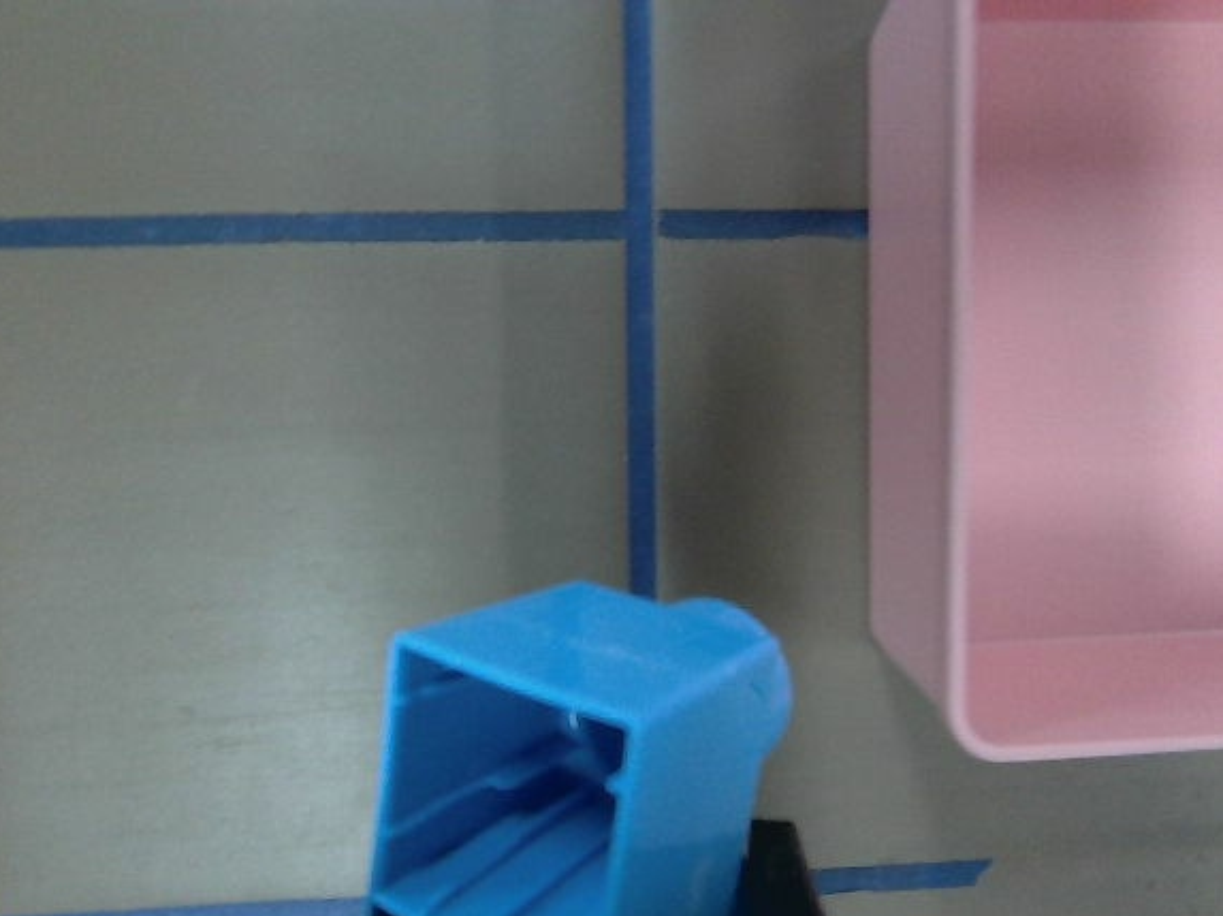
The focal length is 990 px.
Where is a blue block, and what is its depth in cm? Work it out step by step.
Location: (545, 887)
Opposite edges: (385, 777), (747, 824)
Span in the image = √((747 - 385)² + (824 - 777)²) = 365 px
Real span ≈ 5.0 cm
Distance from the camera = focal length × real span / span in the image = 990 × 5.0 / 365 = 13.6 cm
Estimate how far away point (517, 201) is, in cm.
34.6
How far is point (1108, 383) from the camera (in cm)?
36.0
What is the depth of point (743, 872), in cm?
14.0
